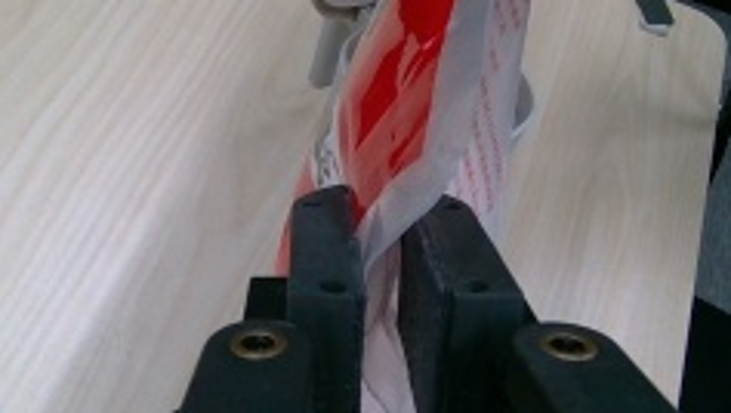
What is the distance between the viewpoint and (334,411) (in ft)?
0.279

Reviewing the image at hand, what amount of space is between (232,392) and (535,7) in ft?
1.467

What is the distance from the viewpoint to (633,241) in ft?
1.265

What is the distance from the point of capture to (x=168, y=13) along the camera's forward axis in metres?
0.403

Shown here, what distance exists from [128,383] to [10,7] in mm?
238

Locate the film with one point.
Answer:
[380, 325]

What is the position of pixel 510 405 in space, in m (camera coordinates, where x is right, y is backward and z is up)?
(0.017, -0.080, -0.024)

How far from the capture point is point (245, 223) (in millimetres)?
343

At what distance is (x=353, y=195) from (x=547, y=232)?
0.917 feet

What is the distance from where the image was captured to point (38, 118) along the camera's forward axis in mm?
350

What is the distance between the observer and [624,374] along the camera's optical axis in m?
0.072

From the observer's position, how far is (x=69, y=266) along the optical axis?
313mm

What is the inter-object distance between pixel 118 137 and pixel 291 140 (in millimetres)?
93

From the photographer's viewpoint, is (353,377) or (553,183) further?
(553,183)

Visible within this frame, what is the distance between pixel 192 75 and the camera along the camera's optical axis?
384mm

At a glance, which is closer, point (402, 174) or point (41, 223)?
point (402, 174)

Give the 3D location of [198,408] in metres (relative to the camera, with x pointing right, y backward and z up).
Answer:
(-0.017, -0.064, -0.020)
